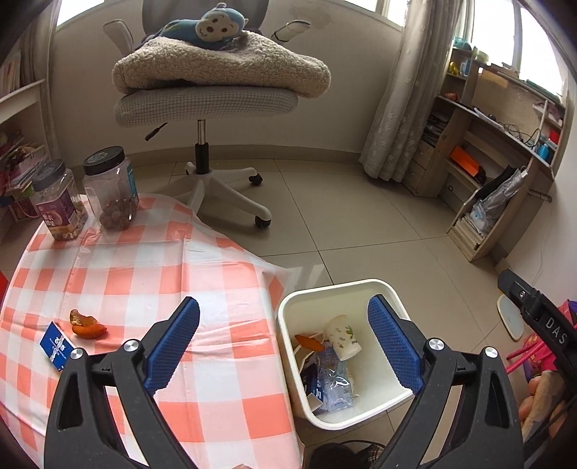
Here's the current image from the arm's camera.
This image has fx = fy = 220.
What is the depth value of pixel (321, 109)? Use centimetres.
Pixel (321, 109) sits about 116.6 centimetres away.
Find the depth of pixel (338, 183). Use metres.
1.218 metres, roughly.
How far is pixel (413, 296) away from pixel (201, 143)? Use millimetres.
Approximately 956 millimetres.
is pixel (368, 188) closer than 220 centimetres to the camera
yes
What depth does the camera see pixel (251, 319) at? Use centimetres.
30.8 centimetres.
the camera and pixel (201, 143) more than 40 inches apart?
no
